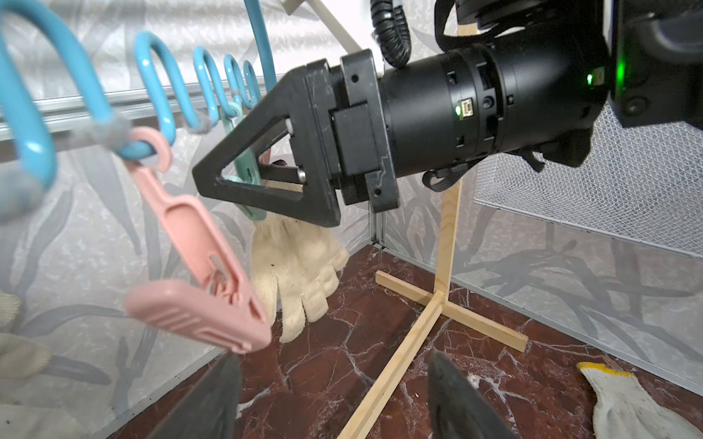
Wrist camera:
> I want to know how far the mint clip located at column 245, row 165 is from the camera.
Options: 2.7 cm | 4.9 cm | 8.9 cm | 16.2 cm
16.2 cm
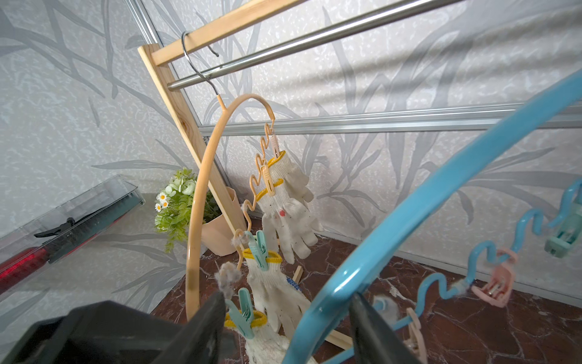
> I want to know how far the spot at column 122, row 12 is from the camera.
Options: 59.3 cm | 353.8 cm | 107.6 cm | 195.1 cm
59.3 cm
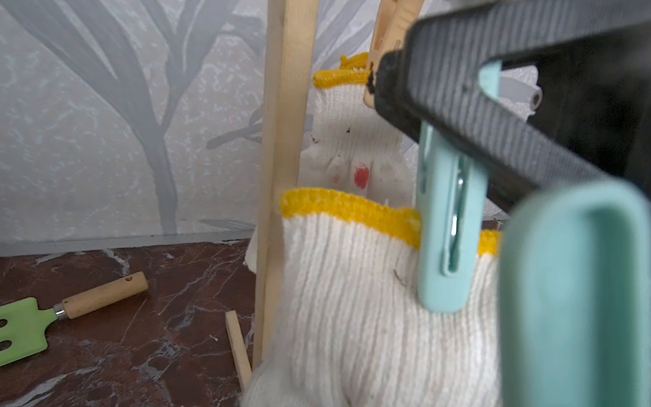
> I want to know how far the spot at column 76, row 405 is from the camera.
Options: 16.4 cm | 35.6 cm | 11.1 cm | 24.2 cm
35.6 cm
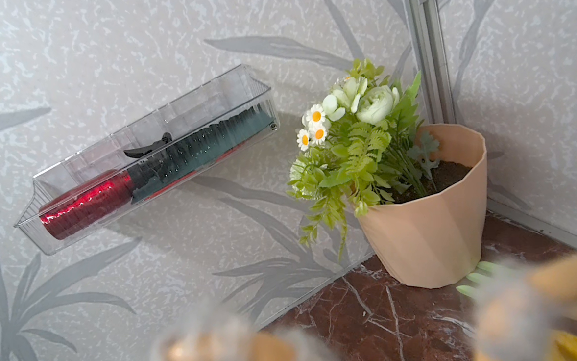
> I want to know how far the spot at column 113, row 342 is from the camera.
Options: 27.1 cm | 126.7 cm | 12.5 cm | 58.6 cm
58.6 cm
